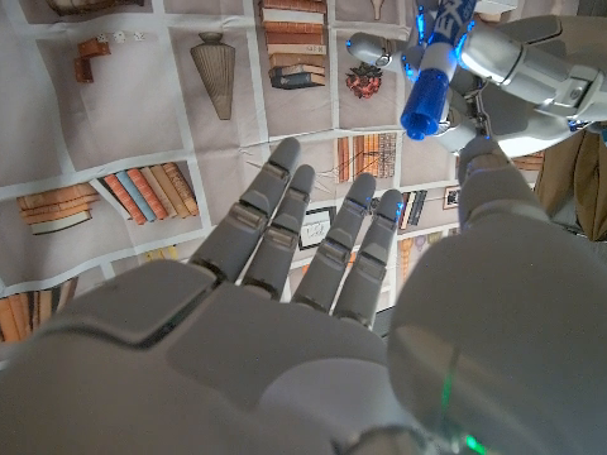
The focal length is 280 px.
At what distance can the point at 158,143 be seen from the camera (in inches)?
21.64

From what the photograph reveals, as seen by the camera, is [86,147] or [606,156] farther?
[606,156]

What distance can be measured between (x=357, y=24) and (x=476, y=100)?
20.65 inches

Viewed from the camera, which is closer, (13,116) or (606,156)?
(13,116)

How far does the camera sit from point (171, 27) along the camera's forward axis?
502mm

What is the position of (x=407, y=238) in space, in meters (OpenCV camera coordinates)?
(0.323, 0.032, 0.840)

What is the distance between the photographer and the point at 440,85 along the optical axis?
14.0 cm

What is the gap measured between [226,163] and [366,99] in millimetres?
351

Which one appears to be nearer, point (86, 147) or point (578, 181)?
point (86, 147)

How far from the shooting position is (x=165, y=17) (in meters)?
0.493

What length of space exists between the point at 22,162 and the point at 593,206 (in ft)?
7.354

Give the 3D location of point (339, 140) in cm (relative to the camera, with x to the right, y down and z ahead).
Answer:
(8.9, -19.0, 67.3)

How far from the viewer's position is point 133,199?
56.4 centimetres

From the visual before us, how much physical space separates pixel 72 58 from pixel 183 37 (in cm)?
16.7

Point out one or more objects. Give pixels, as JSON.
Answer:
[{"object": "blue pen cap", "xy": [426, 97]}]

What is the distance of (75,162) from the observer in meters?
0.499

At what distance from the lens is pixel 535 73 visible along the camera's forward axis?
0.500 ft

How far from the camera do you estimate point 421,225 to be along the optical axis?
845mm
